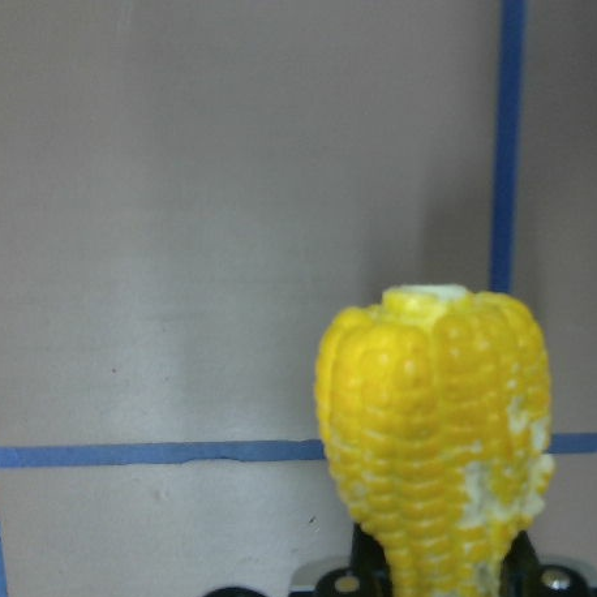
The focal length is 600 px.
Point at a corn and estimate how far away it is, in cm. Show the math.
Location: (432, 377)
Edges: (329, 461), (542, 451)
Size in the image = √((542 - 329)² + (461 - 451)²) = 213 px
True size ≈ 4.4 cm
Depth = focal length × true size / size in the image = 600 × 4.4 / 213 = 12.4 cm
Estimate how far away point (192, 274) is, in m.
0.26
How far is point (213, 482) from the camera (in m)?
0.28
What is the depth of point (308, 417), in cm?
27.7
